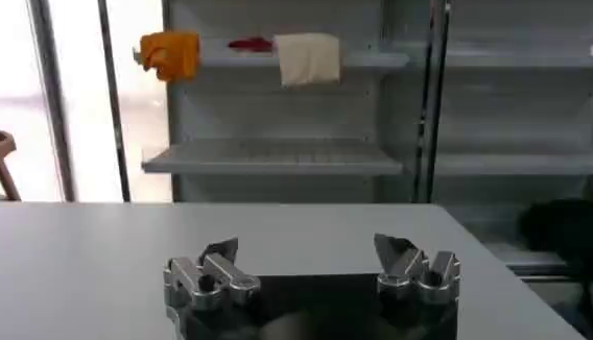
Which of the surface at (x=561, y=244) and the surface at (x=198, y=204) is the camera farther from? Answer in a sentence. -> It would be the surface at (x=561, y=244).
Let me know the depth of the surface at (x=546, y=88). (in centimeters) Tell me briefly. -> Approximately 148.6 centimetres.
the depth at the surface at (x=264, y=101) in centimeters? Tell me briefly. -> Estimated at 150.2 centimetres.
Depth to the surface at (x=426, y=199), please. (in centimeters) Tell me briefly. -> About 110.8 centimetres.
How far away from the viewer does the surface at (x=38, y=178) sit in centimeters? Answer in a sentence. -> That's 189.5 centimetres.
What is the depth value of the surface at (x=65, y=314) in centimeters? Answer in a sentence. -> It's 35.6 centimetres away.
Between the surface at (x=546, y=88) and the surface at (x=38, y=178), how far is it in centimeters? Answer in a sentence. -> I'd say 257.8 centimetres.
